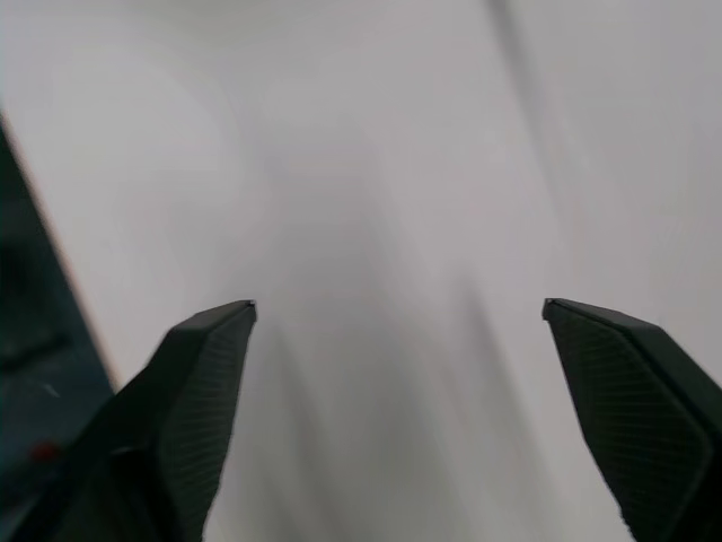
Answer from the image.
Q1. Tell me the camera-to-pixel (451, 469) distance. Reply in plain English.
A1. 154 mm.

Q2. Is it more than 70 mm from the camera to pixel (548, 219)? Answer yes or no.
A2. Yes

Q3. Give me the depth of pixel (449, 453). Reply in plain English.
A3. Approximately 154 mm.

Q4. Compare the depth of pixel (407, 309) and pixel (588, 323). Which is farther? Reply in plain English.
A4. Pixel (407, 309) is further away.

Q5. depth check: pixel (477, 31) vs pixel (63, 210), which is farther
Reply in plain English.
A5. Probably pixel (477, 31).

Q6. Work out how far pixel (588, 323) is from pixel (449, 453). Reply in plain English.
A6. Somewhere around 90 mm.

